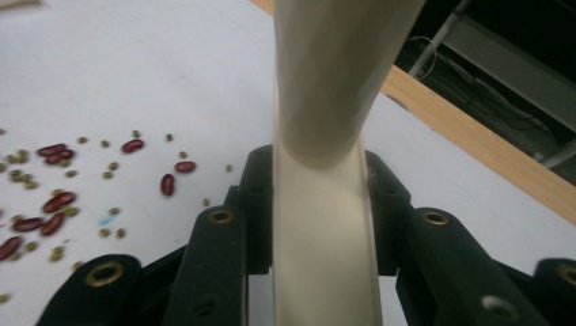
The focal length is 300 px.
- depth of pixel x=563, y=109 relative to the brush handle seen at x=325, y=238, how much more
(Unit: cm) Format: JSON
- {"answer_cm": 120.7}
- depth of pixel x=184, y=163 relative to pixel x=59, y=220, how much more
(Unit: cm) Format: JSON
- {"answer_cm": 4.1}
- depth of pixel x=499, y=59 relative to pixel x=169, y=275, how much more
(Unit: cm) Format: JSON
- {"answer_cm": 126.0}
- depth of pixel x=448, y=31 relative to pixel x=87, y=165, how much more
(Unit: cm) Format: JSON
- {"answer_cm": 118.7}
- Compute the norm of the vector from pixel x=184, y=163 to the brush handle seen at x=325, y=238. (Unit: cm) Format: JSON
- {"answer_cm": 15.9}
